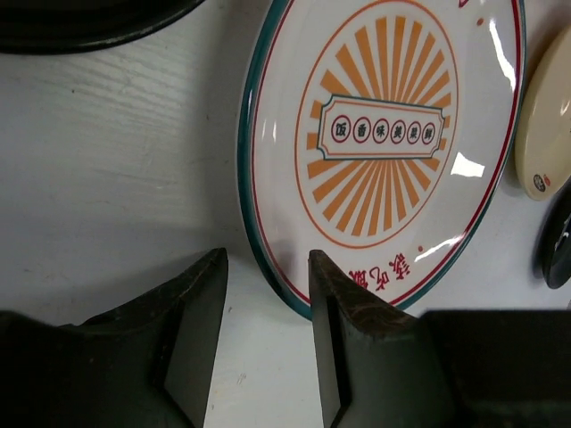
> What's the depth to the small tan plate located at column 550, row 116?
In camera coordinates, the small tan plate located at column 550, row 116 has a depth of 29.6 cm.
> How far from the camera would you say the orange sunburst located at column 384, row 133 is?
The distance from the camera to the orange sunburst located at column 384, row 133 comes out to 17.9 cm.
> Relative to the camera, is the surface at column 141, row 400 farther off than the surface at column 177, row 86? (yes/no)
no
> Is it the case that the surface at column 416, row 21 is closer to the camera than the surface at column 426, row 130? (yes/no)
yes
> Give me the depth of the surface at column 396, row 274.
The surface at column 396, row 274 lies at roughly 21.2 cm from the camera.
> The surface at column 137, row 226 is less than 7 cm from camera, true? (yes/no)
no
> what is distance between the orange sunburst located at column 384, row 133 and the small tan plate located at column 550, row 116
Between the orange sunburst located at column 384, row 133 and the small tan plate located at column 550, row 116, the distance is 21.8 cm.
